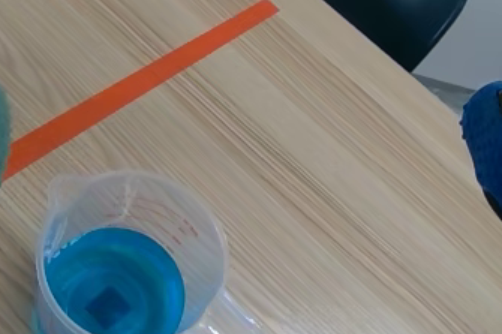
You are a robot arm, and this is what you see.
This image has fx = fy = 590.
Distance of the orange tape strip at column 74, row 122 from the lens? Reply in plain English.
The image puts the orange tape strip at column 74, row 122 at a depth of 41.6 centimetres.
